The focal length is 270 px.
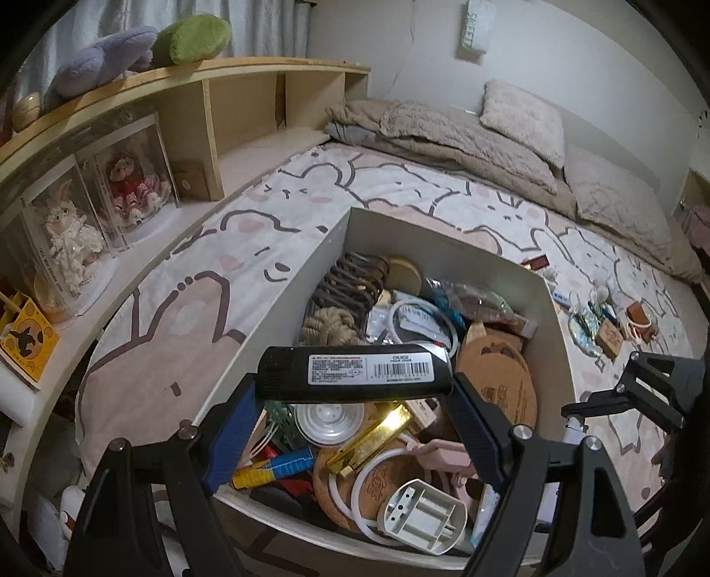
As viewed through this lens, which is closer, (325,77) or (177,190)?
(177,190)

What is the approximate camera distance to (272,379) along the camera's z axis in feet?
0.338

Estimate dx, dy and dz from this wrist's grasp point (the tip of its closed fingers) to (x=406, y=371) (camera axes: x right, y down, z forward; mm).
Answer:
(22, -8, -25)

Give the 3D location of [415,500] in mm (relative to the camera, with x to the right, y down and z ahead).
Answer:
(46, 142, 157)

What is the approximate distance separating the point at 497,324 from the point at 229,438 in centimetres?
29.6

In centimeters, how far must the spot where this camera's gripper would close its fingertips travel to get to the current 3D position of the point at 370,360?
2.6

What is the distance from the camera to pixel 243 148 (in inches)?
27.81

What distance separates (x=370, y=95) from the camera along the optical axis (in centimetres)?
103.8

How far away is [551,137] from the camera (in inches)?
27.68

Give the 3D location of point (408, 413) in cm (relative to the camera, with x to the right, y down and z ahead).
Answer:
(4.6, 8.8, 20.6)

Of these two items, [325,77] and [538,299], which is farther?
[325,77]

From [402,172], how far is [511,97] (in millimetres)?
678

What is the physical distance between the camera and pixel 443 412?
0.721 ft

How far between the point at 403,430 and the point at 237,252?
33.4 centimetres

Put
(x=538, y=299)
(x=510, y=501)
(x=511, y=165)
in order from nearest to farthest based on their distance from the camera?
(x=510, y=501), (x=538, y=299), (x=511, y=165)

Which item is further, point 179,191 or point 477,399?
point 179,191

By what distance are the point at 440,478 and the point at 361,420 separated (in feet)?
0.266

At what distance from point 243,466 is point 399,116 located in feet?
3.242

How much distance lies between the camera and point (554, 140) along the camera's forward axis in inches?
27.74

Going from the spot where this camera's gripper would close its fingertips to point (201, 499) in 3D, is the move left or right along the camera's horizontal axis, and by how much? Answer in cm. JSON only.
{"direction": "left", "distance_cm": 3.6}

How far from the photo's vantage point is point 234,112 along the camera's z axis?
2.145ft

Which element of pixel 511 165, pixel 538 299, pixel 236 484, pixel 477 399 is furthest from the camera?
pixel 511 165

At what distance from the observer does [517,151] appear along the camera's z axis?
0.744 m

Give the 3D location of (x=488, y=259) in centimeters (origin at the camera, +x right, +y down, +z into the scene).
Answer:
(16.4, -5.4, 29.7)

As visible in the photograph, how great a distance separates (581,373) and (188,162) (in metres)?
0.773

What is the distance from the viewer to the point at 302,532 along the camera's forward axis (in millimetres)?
106

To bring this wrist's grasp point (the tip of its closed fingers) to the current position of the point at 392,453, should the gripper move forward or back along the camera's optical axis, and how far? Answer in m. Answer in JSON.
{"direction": "forward", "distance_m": 0.054}
